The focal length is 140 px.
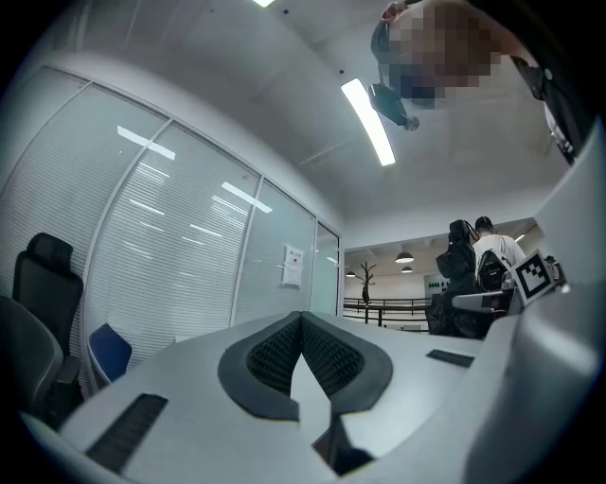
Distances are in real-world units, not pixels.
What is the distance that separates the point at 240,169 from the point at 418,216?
2652mm

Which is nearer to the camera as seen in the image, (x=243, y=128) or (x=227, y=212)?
(x=227, y=212)

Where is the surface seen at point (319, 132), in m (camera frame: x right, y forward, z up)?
(0.292, 1.767, 1.580)

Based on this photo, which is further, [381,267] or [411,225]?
[381,267]

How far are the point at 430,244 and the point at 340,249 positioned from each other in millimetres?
3744

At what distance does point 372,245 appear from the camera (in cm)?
234.0

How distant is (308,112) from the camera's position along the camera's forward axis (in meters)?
1.510

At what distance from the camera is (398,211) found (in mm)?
2210

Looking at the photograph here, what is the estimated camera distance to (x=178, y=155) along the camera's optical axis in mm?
763

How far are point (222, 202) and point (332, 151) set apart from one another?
6.187 ft

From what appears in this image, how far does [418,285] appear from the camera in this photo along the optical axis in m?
4.191

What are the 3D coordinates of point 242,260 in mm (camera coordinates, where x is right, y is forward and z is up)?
(-466, 1120, -160)

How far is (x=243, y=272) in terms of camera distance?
1.123m

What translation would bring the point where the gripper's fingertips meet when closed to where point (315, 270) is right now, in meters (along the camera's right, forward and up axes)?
(0.220, 1.847, -0.365)

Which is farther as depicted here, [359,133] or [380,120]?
[359,133]

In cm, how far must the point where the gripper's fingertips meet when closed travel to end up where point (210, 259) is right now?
104.2

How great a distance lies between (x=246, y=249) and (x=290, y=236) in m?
0.569

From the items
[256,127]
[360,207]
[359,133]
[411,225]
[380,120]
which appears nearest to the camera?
[380,120]

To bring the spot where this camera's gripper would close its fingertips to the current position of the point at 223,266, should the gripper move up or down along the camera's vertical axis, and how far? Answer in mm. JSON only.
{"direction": "down", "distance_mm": 137}

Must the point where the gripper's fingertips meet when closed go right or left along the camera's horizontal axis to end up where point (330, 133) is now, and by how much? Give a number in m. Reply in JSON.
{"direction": "right", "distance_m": 0.450}

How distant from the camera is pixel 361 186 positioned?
8.603 feet

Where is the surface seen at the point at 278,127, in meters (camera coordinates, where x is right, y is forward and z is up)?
(-0.278, 1.609, 1.543)

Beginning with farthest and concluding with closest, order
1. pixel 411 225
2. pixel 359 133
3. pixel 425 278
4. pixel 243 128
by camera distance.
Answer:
pixel 425 278
pixel 411 225
pixel 359 133
pixel 243 128

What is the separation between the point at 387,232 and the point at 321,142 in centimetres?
183.7

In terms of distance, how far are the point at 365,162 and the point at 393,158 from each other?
791 millimetres

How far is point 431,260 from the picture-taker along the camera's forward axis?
4104mm

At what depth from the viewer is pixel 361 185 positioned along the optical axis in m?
2.608
